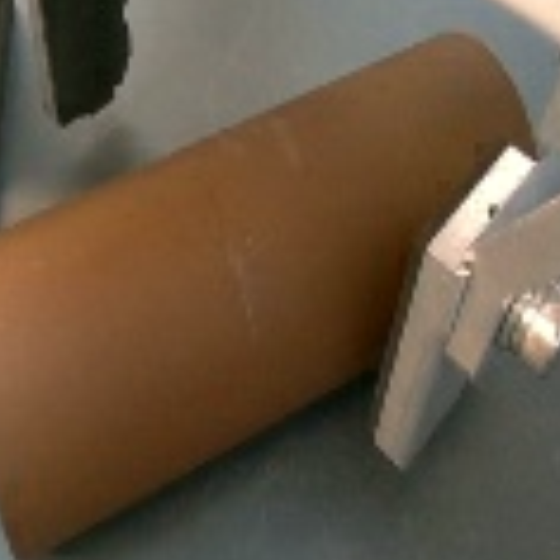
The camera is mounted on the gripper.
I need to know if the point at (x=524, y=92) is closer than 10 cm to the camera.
no
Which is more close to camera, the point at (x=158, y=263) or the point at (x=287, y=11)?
point at (x=158, y=263)
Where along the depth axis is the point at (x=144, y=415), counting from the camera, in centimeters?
11.0
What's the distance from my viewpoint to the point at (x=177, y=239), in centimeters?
11.3
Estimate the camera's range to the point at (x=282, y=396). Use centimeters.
12.4
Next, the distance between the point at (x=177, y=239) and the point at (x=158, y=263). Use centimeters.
0.4
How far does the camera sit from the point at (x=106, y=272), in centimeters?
10.9
